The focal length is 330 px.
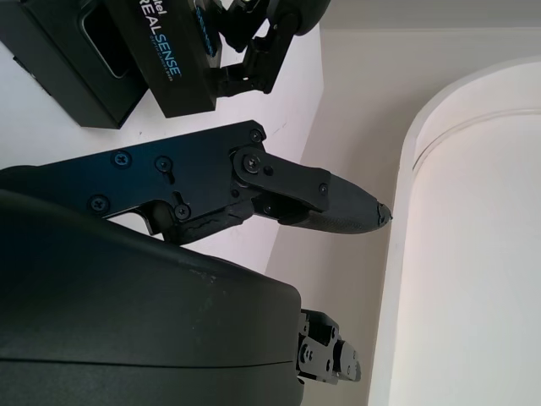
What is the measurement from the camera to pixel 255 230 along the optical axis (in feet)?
2.211

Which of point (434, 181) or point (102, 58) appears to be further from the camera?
point (434, 181)

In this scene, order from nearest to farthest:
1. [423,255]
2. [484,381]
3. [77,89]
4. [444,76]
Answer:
[77,89], [484,381], [423,255], [444,76]

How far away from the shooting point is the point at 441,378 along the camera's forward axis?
0.753m

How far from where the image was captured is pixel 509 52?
1154 millimetres

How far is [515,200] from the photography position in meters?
0.925

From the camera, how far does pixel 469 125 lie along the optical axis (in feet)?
3.516

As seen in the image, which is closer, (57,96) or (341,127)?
(57,96)

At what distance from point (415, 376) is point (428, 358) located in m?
0.054

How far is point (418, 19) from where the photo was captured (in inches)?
48.93

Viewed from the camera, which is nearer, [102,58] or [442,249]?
[102,58]

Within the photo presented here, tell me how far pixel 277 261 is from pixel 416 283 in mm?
383

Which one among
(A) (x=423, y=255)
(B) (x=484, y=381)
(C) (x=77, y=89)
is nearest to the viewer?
(C) (x=77, y=89)

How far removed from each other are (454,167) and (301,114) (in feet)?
1.813

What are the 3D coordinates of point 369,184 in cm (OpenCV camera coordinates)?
(30.3, -6.2, 109.5)

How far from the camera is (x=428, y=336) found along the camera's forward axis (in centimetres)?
80.7

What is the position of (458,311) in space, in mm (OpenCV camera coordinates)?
(448, 267, 817)

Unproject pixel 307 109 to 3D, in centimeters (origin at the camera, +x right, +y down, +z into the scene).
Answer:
(7.5, -23.9, 84.5)

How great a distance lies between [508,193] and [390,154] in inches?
14.19

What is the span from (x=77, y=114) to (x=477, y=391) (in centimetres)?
89.6

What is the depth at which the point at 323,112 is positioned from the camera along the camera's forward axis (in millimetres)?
1221

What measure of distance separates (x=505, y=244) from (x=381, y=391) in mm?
550

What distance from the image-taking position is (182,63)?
0.719 feet
